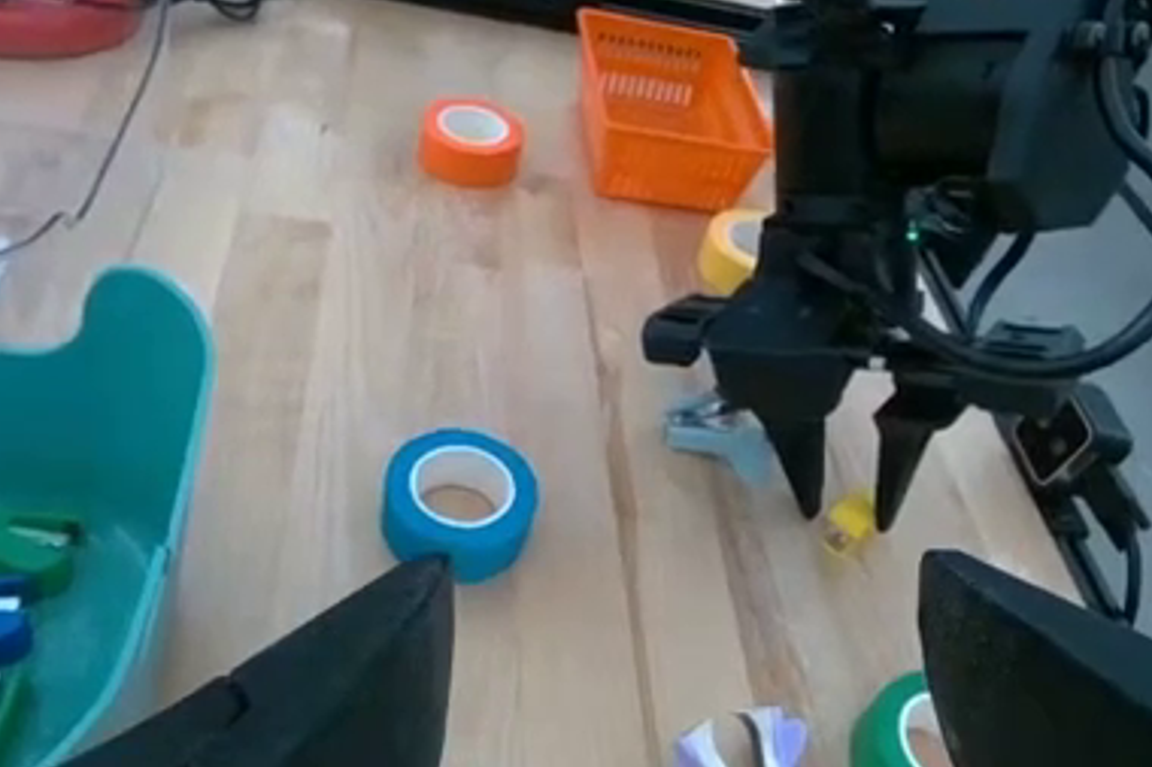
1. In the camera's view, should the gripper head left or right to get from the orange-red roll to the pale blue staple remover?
Right.
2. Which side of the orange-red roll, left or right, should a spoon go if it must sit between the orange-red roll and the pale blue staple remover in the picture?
Right.
